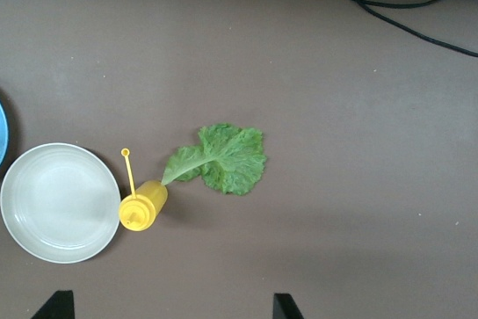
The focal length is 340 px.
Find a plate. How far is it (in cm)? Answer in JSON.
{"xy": [59, 197], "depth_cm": 56.5}
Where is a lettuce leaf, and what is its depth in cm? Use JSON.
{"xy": [228, 158], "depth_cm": 54.0}
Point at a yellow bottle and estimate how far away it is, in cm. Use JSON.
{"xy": [141, 206], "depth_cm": 42.0}
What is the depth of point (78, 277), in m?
0.591
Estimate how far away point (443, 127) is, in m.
0.548
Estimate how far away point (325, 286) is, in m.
0.585
